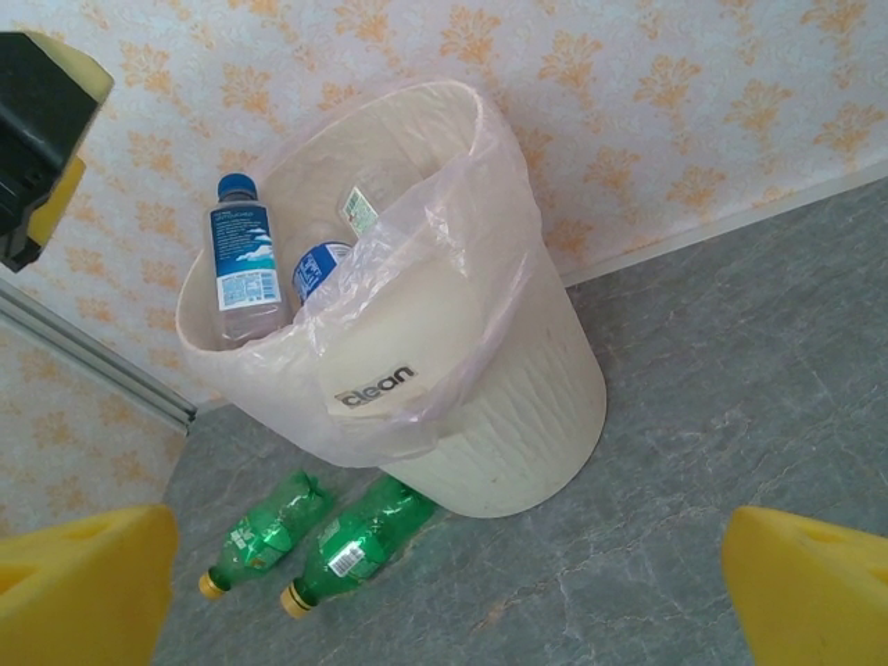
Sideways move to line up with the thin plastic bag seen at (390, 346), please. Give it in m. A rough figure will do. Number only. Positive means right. -0.03
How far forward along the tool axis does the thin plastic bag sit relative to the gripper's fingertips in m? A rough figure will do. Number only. 0.19
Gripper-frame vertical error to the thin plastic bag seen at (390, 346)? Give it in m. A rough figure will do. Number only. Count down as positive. 0.07
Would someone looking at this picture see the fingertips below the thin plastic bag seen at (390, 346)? yes
